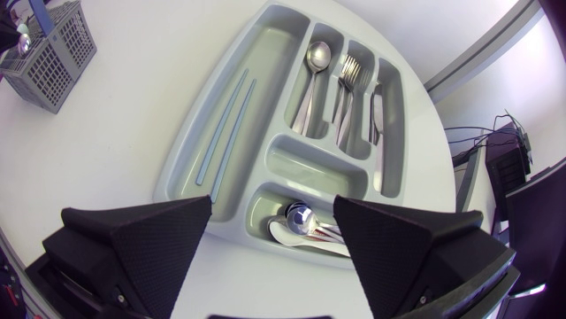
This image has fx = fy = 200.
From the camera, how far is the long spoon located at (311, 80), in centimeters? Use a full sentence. In this image, the depth of the long spoon located at (311, 80) is roughly 30.1 cm.
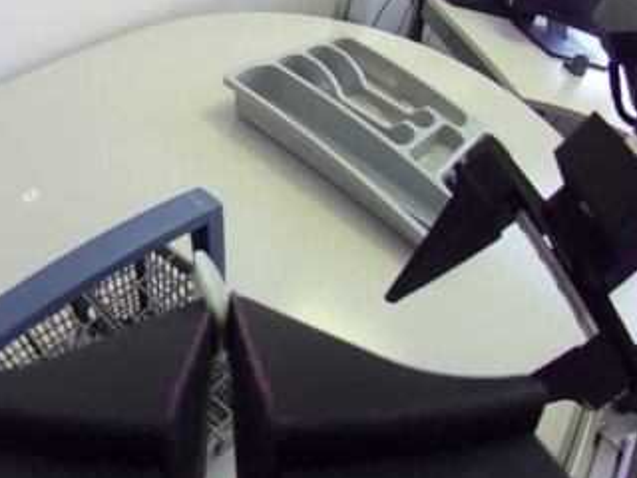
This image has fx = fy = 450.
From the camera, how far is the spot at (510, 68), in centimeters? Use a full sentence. In this image, the depth of the spot at (510, 68) is roughly 96.2 cm.
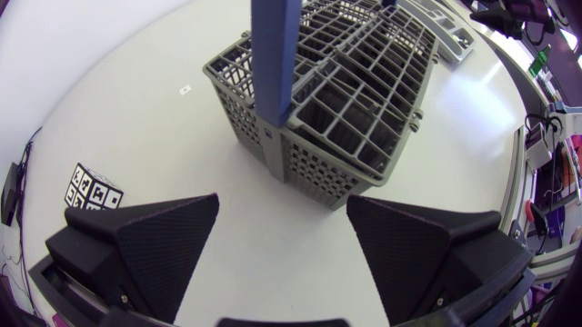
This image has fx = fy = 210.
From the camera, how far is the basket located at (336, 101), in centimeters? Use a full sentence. In this image, the depth of the basket located at (336, 101) is roughly 12.3 cm.
